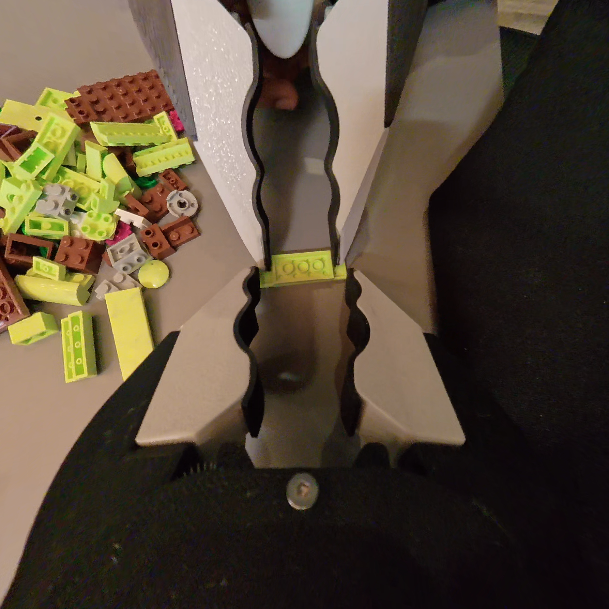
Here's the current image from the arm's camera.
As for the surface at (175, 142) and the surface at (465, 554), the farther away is the surface at (175, 142).
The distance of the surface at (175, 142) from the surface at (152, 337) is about 11 centimeters.
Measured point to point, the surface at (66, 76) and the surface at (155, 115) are 7 centimeters apart.
